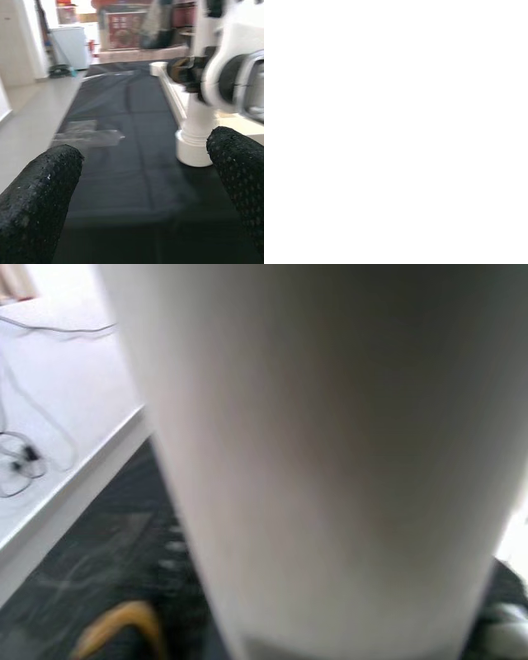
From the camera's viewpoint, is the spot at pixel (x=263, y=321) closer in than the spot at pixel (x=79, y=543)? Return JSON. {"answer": true}
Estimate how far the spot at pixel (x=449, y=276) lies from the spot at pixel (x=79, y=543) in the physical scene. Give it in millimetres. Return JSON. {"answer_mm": 275}
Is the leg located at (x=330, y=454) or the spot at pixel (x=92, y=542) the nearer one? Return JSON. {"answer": "leg located at (x=330, y=454)"}
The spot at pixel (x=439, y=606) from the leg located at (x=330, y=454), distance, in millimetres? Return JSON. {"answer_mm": 37}
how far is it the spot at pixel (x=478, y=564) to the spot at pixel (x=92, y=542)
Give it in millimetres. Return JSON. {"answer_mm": 253}
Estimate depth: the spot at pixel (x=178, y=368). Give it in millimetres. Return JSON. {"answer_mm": 47}
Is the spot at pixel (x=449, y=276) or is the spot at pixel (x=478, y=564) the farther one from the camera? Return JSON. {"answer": "spot at pixel (x=478, y=564)"}
